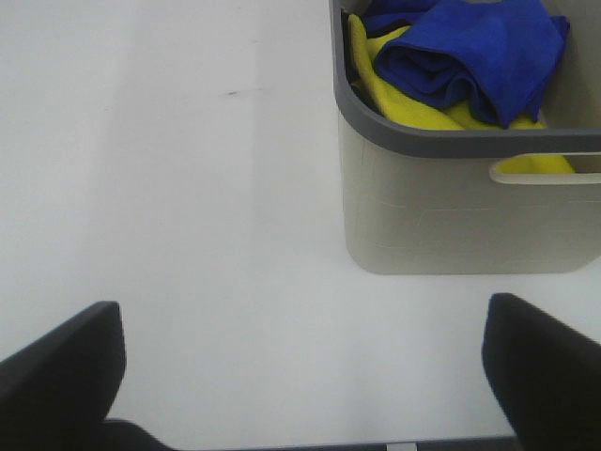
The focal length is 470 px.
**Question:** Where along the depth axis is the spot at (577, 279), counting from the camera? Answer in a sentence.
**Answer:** The camera is separated from the spot at (577, 279) by 41.3 centimeters.

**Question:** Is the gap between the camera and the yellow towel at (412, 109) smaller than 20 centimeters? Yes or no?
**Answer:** No.

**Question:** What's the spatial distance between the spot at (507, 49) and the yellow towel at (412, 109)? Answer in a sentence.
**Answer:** The direct distance between the spot at (507, 49) and the yellow towel at (412, 109) works out to 9.4 centimeters.

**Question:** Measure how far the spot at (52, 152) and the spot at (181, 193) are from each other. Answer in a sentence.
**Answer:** The spot at (181, 193) lies at a distance from the spot at (52, 152) of about 14.9 centimeters.

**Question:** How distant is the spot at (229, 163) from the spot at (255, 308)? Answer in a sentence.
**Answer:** Measured point to point, the spot at (255, 308) and the spot at (229, 163) are 15.9 centimeters apart.

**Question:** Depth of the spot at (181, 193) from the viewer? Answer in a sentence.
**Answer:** Measured from the camera, the spot at (181, 193) is 46.6 centimeters away.

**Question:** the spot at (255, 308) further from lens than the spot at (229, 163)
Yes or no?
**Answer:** No.

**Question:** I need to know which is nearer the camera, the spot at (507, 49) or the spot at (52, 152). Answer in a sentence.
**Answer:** Between the spot at (507, 49) and the spot at (52, 152), the one closer to the camera is the spot at (507, 49).

